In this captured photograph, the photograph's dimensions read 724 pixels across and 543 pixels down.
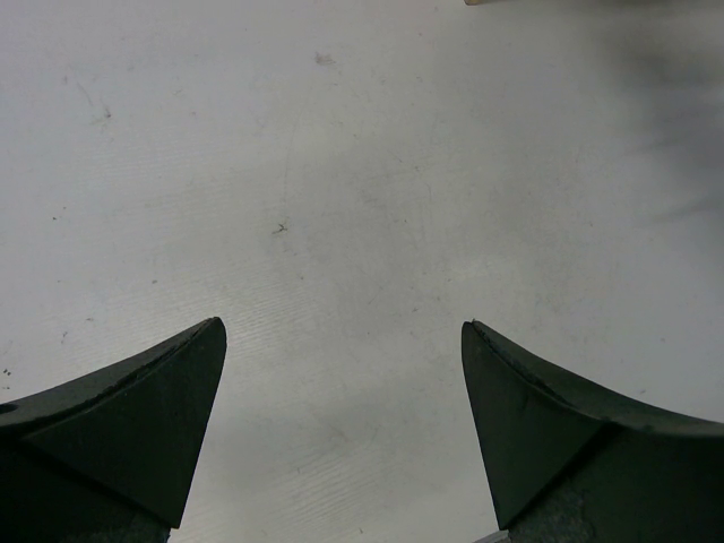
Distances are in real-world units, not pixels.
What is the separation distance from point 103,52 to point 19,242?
0.172 metres

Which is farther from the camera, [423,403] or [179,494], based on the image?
[423,403]

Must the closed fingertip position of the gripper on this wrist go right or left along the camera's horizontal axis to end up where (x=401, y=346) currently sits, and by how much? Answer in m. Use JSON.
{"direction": "right", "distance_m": 0.039}

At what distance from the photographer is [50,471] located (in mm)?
66

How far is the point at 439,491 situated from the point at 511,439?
0.290m

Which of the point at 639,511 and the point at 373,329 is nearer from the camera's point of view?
the point at 639,511

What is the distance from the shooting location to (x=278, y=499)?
32.9 cm

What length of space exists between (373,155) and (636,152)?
29.3cm

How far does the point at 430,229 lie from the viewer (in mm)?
400

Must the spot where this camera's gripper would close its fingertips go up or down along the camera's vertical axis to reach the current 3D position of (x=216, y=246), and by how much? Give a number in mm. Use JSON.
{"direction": "up", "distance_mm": 42}

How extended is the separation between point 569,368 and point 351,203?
0.813 feet

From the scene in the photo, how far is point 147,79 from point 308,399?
29.8 centimetres

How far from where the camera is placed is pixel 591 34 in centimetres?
49.3

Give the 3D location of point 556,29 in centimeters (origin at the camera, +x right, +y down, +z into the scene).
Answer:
(21.6, -27.1, 48.3)

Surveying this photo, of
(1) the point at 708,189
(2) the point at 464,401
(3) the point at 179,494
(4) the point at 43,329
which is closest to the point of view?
(3) the point at 179,494

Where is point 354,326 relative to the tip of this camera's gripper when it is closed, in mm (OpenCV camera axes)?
(1, 24, 218)

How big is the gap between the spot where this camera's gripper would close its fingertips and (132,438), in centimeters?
7.4

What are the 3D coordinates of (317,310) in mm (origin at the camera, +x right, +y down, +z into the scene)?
(-34, 28, 363)

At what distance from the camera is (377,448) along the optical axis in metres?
0.351

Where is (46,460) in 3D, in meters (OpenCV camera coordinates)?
(-0.047, 0.028, 0.066)

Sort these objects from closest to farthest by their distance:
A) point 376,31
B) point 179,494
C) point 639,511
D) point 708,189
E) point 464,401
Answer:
point 639,511 < point 179,494 < point 464,401 < point 376,31 < point 708,189

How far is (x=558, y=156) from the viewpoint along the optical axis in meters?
0.448

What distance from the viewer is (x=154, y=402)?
98 mm

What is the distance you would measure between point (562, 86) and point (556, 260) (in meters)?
0.195

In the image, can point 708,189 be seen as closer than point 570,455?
No

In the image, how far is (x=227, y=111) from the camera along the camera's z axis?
15.03 inches

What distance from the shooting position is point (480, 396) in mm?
128
